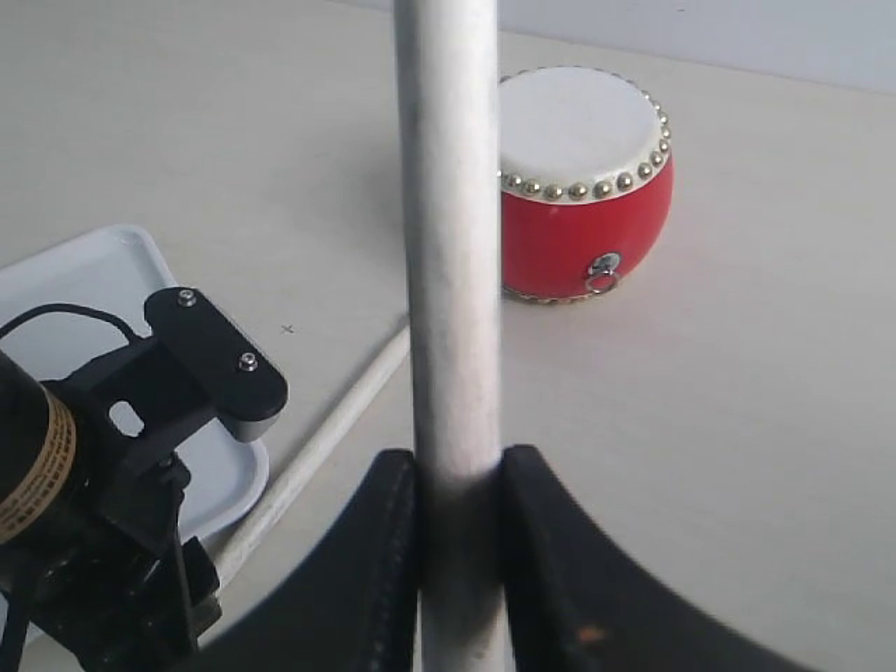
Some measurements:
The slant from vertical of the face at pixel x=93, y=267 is 89°.
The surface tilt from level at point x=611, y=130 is 1°.
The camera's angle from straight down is 36°.
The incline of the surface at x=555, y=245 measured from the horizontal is 82°.
